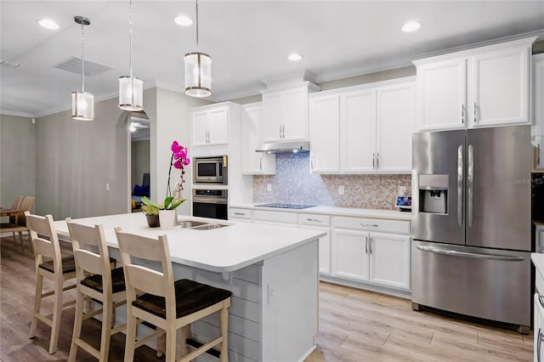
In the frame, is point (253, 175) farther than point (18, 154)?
No

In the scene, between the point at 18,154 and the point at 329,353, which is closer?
the point at 329,353

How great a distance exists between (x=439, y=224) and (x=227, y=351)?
2.16 m

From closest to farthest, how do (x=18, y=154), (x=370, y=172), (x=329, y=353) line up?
(x=329, y=353), (x=370, y=172), (x=18, y=154)

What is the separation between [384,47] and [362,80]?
0.71m

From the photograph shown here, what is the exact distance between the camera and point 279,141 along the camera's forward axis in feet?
14.1

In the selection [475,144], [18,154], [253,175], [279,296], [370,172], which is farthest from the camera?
[18,154]

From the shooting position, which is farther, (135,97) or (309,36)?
(309,36)

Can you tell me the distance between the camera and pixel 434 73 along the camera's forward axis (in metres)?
3.06

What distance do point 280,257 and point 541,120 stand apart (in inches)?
101

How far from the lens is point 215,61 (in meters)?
3.80

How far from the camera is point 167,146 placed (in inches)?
186

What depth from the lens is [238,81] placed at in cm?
458

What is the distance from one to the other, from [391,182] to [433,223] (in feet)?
3.25

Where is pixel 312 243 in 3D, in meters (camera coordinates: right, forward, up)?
(0.29, 2.28, -0.45)

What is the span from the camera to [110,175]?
564cm

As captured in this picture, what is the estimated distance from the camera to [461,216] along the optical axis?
2.80 metres

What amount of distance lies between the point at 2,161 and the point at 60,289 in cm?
639

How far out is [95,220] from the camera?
2.90m

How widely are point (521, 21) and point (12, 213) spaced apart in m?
7.27

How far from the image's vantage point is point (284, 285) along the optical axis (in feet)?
6.42

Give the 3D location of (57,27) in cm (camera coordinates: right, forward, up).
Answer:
(-200, 296, 143)

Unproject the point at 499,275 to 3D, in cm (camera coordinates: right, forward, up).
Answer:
(190, 266, -79)
